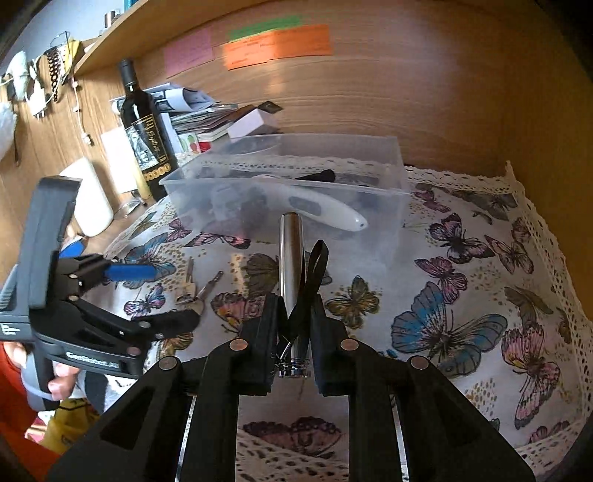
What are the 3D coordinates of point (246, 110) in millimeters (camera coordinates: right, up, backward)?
(-78, 239, -349)

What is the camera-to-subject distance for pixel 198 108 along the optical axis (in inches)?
14.13

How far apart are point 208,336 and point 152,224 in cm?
23.3

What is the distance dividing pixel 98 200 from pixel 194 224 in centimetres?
27.3

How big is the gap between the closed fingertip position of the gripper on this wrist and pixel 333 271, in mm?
77

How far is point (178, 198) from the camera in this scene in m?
0.239

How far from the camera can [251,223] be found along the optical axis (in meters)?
0.226

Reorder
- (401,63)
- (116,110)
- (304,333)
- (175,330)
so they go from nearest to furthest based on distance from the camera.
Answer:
(304,333)
(175,330)
(401,63)
(116,110)

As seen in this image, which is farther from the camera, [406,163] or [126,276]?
[406,163]

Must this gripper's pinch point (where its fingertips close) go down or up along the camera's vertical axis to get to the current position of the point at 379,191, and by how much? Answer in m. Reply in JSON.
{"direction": "up", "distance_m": 0.075}

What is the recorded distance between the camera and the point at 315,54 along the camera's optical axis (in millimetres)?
289

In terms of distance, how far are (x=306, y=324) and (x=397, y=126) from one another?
37.8 centimetres

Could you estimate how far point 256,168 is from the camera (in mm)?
368

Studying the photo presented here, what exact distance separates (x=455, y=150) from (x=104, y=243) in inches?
25.80

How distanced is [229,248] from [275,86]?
32.6 cm

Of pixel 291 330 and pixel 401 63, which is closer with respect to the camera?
pixel 291 330

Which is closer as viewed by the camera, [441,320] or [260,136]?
[441,320]

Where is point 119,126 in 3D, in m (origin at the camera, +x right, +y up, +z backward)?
(-0.403, 0.283, -0.372)

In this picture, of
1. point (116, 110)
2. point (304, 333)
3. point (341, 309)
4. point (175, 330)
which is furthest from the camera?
point (116, 110)

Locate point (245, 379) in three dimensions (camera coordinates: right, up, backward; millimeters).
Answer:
(-15, -45, -67)

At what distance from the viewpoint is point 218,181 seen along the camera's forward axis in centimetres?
20.0

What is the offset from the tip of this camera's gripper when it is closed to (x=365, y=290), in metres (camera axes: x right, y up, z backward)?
(0.060, 0.001, -0.048)

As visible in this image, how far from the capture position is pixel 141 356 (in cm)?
9.6

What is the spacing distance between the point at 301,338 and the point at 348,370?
3.9 centimetres

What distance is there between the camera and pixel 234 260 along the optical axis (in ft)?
0.723

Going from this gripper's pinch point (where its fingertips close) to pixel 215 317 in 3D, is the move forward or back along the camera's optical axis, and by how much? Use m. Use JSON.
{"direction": "forward", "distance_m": 0.046}

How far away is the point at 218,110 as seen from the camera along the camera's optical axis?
33.2 cm
